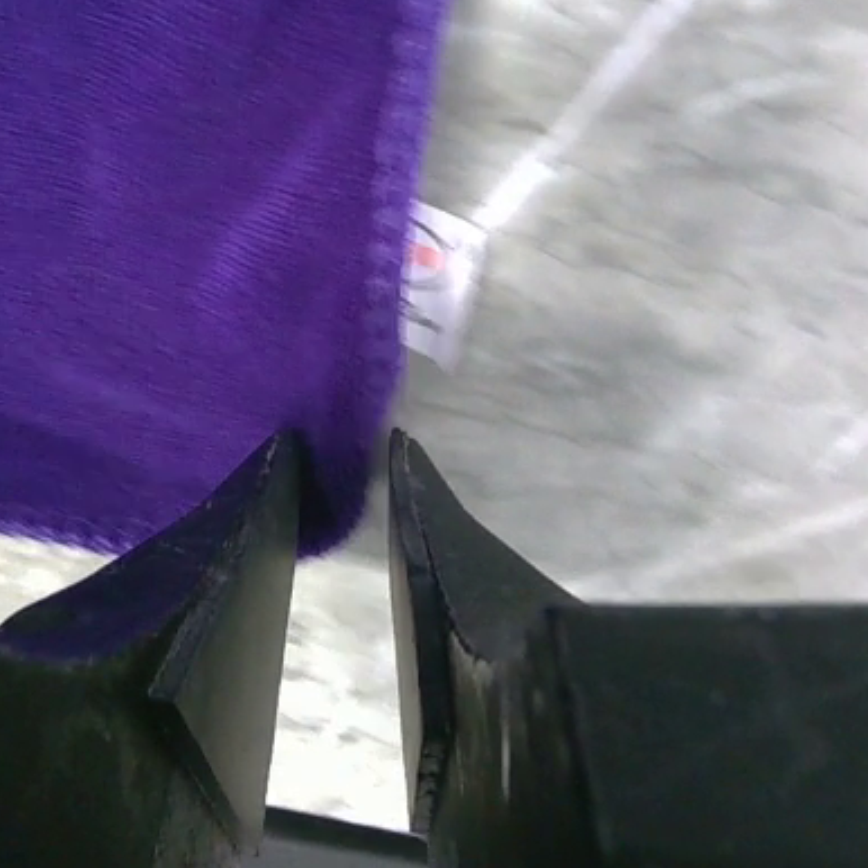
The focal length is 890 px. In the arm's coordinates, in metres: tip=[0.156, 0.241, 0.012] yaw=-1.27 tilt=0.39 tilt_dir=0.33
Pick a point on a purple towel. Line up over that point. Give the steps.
Purple towel: at (32, 113)
Where the gripper would land: (341, 460)
Offset right in the picture ~ -0.044 m
Offset up in the picture ~ 0.057 m
Picture right, in the arm's axes = (cos(yaw), sin(yaw)) = (cos(-1.27), sin(-1.27)) = (0.296, -0.955)
Picture up, in the arm's axes = (-sin(yaw), cos(yaw)) = (0.955, 0.296)
Move = offset right * picture right + offset up * picture up = -0.044 * (0.296, -0.955) + 0.057 * (0.955, 0.296) = (0.041, 0.059) m
Target = tip + move = (0.156, 0.241) + (0.041, 0.059) = (0.197, 0.300) m
Distance to move = sqrt(0.041**2 + 0.059**2) = 0.072 m
Already lined up (within 0.02 m)? 0.072 >= 0.02, so no
